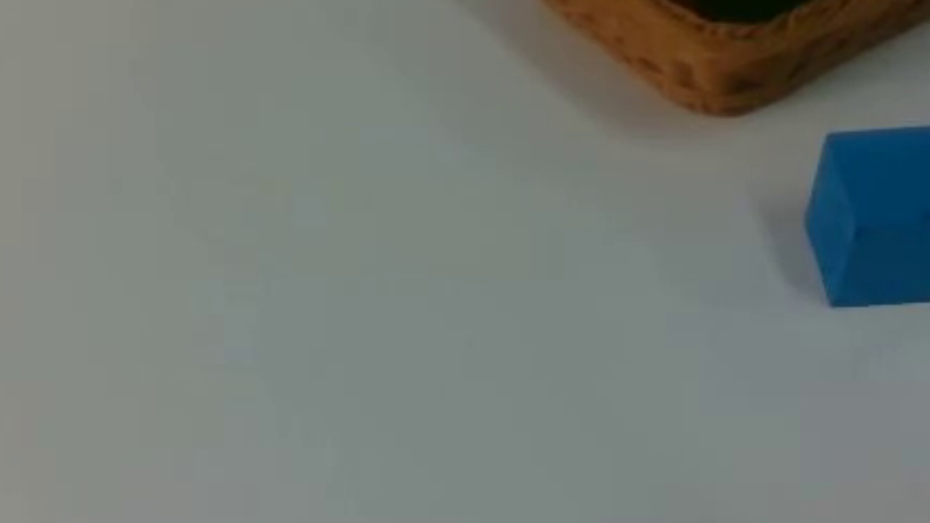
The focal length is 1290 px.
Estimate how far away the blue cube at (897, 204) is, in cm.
50.0
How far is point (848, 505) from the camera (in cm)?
45.7
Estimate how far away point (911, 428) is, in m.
0.476
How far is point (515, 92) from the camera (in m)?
0.612
